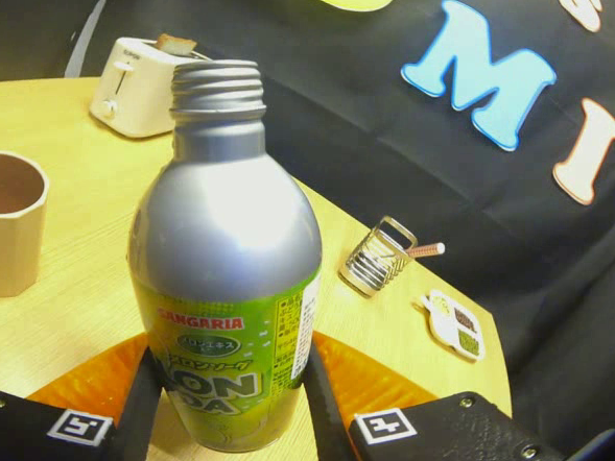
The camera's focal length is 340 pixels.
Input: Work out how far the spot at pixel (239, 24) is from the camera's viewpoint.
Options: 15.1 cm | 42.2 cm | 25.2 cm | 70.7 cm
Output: 70.7 cm
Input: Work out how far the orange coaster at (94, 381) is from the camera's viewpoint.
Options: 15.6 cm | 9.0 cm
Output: 9.0 cm
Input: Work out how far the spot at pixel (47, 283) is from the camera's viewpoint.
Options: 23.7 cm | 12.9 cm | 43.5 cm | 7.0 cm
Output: 23.7 cm
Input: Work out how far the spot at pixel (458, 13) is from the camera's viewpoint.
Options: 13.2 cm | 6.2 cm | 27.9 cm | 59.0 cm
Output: 59.0 cm
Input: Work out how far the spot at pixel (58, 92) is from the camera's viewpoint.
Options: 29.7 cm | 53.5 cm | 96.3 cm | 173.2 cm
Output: 53.5 cm
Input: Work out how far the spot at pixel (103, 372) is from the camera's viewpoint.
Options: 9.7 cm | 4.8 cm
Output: 9.7 cm
